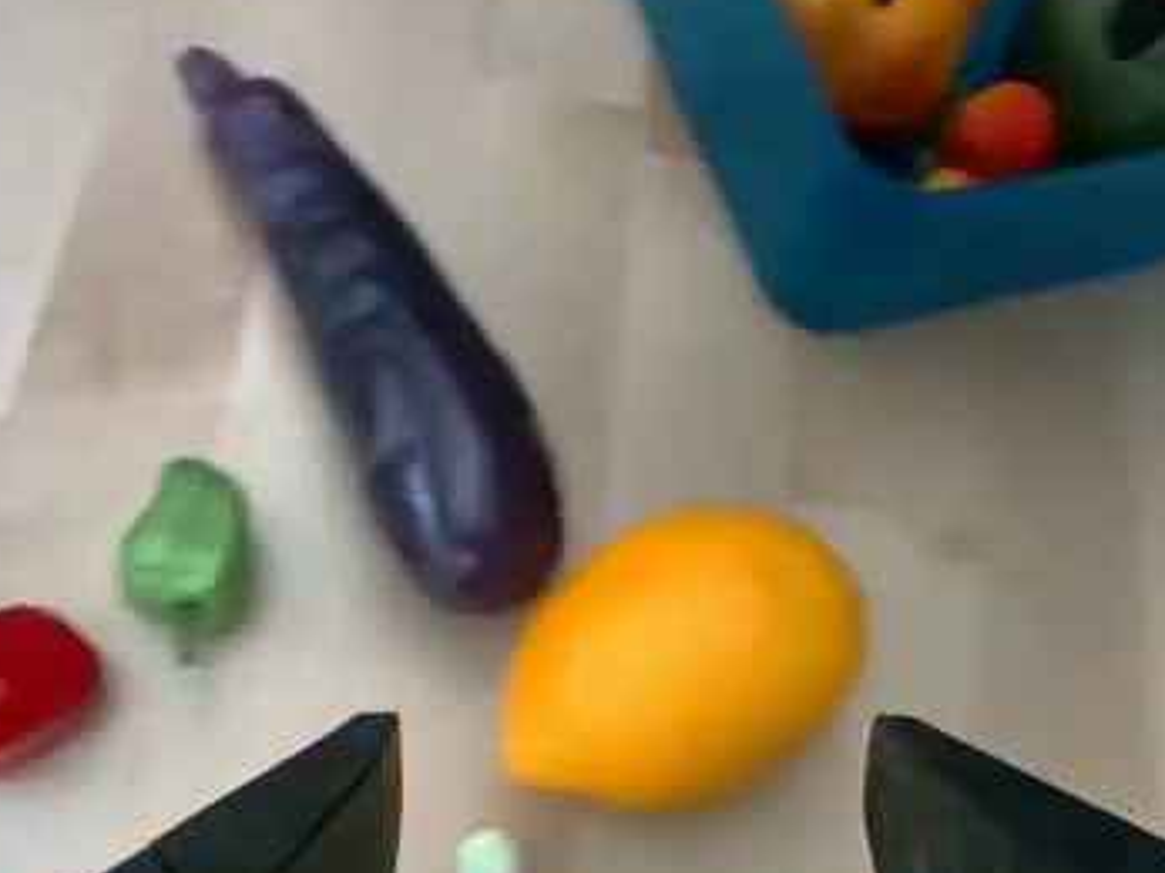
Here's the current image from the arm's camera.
Question: Would pushing the long purple eggplant away from the small green pepper @ (189, 542) send it rightward in this image?
Answer: Yes.

Question: Pulling the long purple eggplant to centre it in the picture: is the trailing edge its left or right side?
Answer: Left.

Question: If the photo is cropped starting at the upper edge, would the small green pepper @ (189, 542) be removed before the long purple eggplant?
Answer: No.

Question: If you covered the right half of this photo with your hand, would most of the small green pepper @ (189, 542) still be visible?
Answer: Yes.

